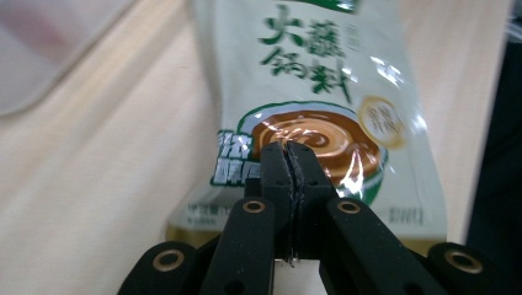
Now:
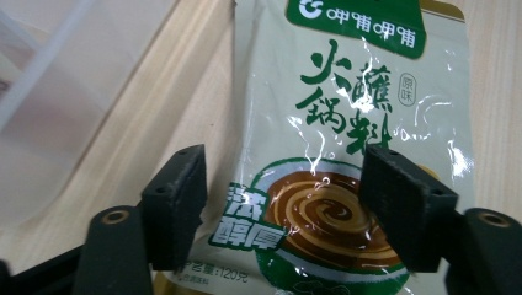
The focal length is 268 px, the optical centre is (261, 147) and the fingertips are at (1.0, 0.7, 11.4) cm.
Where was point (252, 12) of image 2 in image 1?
out of view
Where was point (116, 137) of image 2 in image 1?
[98, 64]
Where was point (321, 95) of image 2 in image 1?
[280, 51]
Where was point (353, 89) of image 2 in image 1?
[307, 43]
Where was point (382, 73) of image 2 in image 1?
[330, 27]
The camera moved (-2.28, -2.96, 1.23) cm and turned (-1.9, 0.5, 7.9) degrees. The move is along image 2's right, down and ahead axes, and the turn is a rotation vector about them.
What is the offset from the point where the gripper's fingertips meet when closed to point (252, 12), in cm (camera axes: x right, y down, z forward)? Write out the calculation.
Same point in image 1: out of view, so can't triangulate
Depth by eye ≈ 13.4 cm
Right of the camera = (x − centre x) × depth ÷ focal length = (252 − 261) × 13.4 ÷ 268 = -0.5 cm
Down from the camera = (y − centre y) × depth ÷ focal length = (12 − 147) × 13.4 ÷ 268 = -6.8 cm
From the fingertips = (right, down, depth) − fingertips = (-0.5, -6.8, 13.4) − (1.0, 0.7, 11.4) = (-1.5, -7.5, 2.0) cm
Is that point where the fingertips would close? no
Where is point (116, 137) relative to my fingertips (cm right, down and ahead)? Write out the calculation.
Same point in image 1: (98, 64)
Lens distortion: small
Corrected for the turn = (98, 64) rotated by (1.9, -0.5, -7.9) degrees = (83, 78)
Disparity in y = 78 − 137 = -59 px
Pixels from centre = 78 − 147 = -69 px
Depth = (focal length × move down − pixels from centre × move ahead) ÷ disparity = (268 × (-2.96) − (-69) × 1.23) ÷ (-59) = (-793.28 − (-84.87)) ÷ (-59) = -708.41 ÷ (-59) = 12.0 cm
Right of the camera = (x − centre x) × depth ÷ focal length = (116 − 261) × 12.0 ÷ 268 = -6.5 cm
Down from the camera = (y − centre y) × depth ÷ focal length = (137 − 147) × 12.0 ÷ 268 = -0.4 cm
From the fingertips = (right, down, depth) − fingertips = (-6.5, -0.4, 12.0) − (1.0, 0.7, 11.4) = (-7.5, -1.1, 0.6) cm
Is that point where the fingertips would close? no
